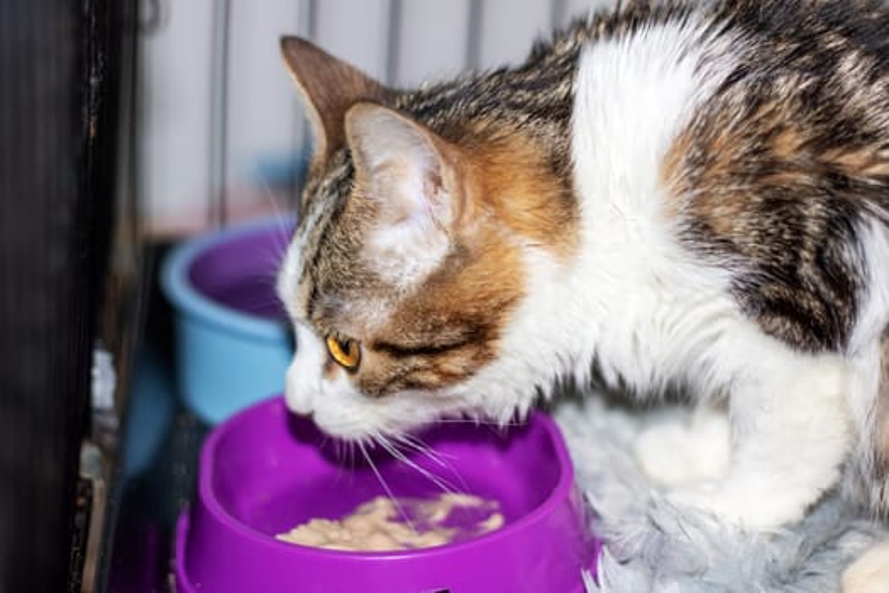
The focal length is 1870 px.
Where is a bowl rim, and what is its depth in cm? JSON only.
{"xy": [381, 554], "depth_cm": 54.5}
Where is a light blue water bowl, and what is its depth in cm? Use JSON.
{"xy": [229, 317], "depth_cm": 69.8}
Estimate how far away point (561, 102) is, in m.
0.570
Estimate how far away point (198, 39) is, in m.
0.820
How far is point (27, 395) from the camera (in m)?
0.438
